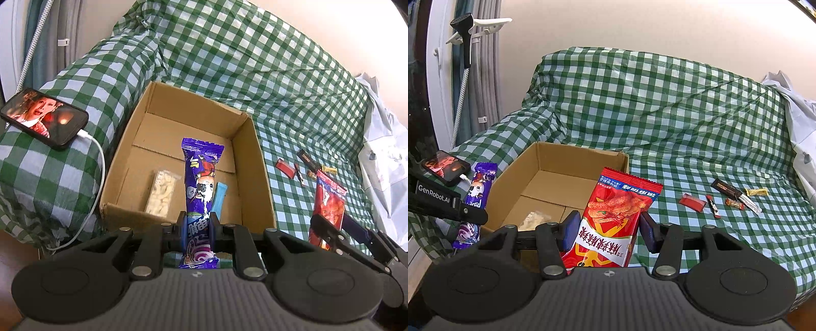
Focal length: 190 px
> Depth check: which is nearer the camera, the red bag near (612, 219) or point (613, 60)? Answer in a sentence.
Between point (613, 60) and the red bag near (612, 219), the nearer to the camera turns out to be the red bag near (612, 219).
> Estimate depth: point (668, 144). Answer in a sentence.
In camera coordinates, point (668, 144) has a depth of 75 centimeters.
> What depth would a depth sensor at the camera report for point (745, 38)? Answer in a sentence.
Relative to the camera, point (745, 38) sits at a depth of 61 centimeters.
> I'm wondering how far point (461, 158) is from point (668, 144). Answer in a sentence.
Point (668, 144) and point (461, 158) are 71 centimeters apart.
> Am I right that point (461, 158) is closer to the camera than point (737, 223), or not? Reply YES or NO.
YES
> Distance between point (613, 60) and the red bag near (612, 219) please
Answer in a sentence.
The red bag near (612, 219) lies at a distance from point (613, 60) of about 72 centimeters.
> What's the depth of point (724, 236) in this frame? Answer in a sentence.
Seen from the camera, point (724, 236) lies at a depth of 7 centimeters.
